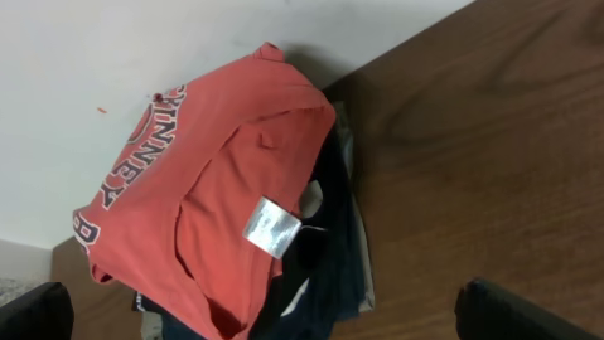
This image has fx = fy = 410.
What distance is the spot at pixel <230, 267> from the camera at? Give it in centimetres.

about 30.6 cm

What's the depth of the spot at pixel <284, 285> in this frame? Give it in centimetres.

about 34.6 cm

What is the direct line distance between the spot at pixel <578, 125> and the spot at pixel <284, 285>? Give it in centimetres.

about 28.9 cm

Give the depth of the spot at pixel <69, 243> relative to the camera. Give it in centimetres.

about 68.6 cm

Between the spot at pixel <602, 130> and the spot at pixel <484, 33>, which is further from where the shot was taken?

the spot at pixel <484, 33>

